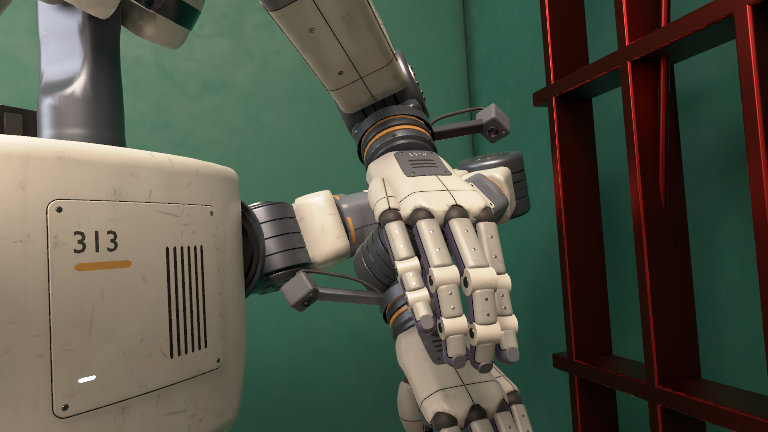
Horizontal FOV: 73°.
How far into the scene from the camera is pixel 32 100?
924mm

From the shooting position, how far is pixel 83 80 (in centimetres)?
45.4

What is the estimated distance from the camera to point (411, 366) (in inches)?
15.67

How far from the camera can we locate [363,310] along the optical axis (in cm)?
107.4

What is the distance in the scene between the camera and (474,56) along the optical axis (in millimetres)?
1159

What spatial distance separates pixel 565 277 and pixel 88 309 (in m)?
0.523

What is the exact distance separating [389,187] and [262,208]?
304 mm

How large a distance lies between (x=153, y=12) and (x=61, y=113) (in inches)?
4.81

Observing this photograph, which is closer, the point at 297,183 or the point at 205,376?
the point at 205,376

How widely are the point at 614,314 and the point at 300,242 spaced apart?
0.478m

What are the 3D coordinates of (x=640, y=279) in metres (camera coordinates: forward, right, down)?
(0.539, 0.264, 0.065)

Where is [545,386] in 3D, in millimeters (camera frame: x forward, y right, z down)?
(954, 294, 311)

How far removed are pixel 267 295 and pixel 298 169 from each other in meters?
0.257

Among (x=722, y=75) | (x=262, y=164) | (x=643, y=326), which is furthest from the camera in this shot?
(x=262, y=164)

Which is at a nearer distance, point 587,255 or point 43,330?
point 43,330

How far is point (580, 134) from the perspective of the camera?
2.209 feet

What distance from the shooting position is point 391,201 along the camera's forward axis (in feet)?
1.124

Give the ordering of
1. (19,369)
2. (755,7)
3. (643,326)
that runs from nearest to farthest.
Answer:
(19,369) → (755,7) → (643,326)

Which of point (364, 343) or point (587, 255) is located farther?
point (364, 343)

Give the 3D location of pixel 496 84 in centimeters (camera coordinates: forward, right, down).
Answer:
(107.3, 23.1, -27.0)

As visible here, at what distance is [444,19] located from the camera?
1171mm

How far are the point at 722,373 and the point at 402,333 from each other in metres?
0.428

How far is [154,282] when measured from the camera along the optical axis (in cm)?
43.6
